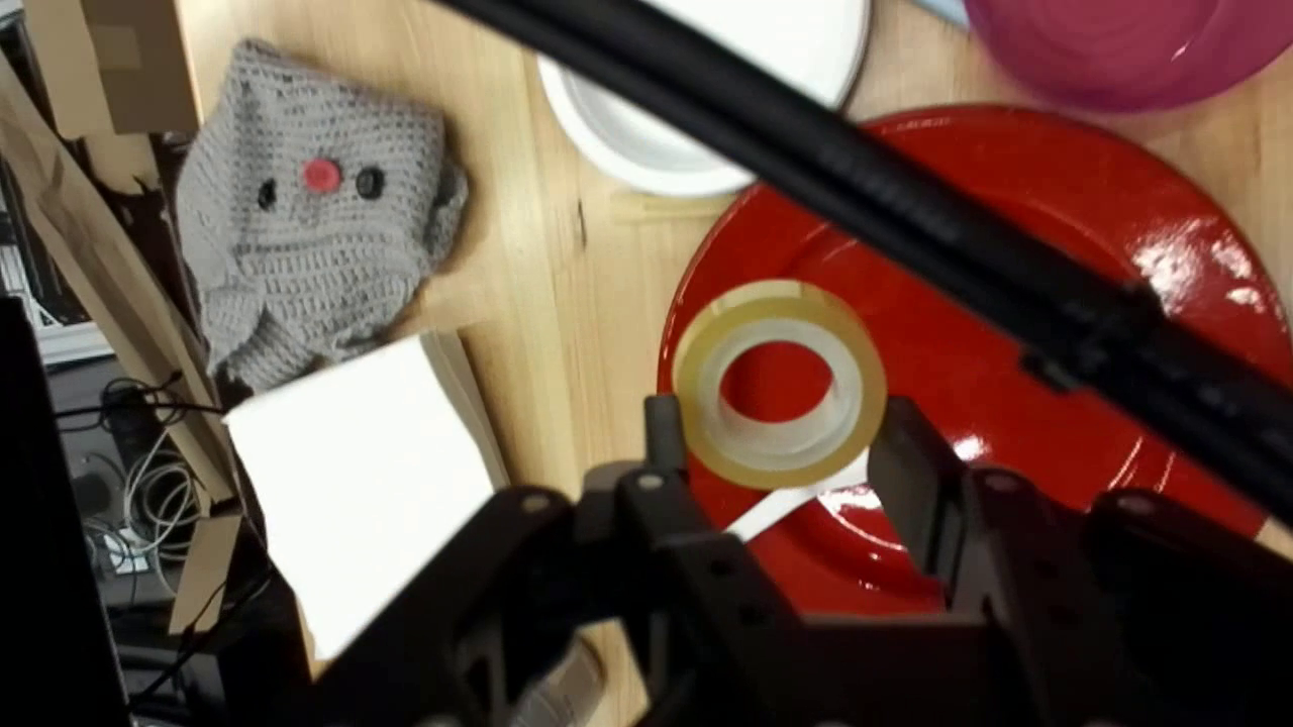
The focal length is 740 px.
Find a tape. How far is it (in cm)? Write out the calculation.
Position in the image: (770, 455)
Edges: (756, 282), (802, 485)
Size in pixels = sqrt((802 - 756)^2 + (485 - 282)^2) = 208 px
Actual size ≈ 5.0 cm
Depth = focal length * actual size / size in pixels = 740 * 5.0 / 208 = 17.8 cm
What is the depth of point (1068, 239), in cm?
31.3
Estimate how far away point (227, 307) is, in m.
0.457
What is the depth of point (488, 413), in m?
0.447
